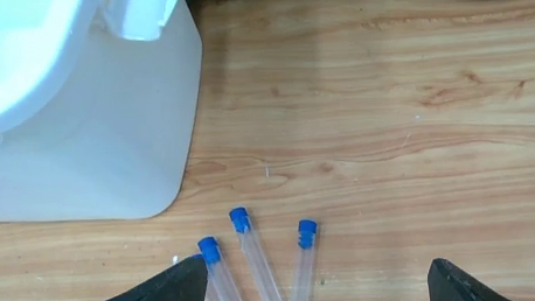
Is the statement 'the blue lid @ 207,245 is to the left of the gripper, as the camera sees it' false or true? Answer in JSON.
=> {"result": "true"}
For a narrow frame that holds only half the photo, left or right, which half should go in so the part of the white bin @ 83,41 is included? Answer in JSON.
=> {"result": "left"}
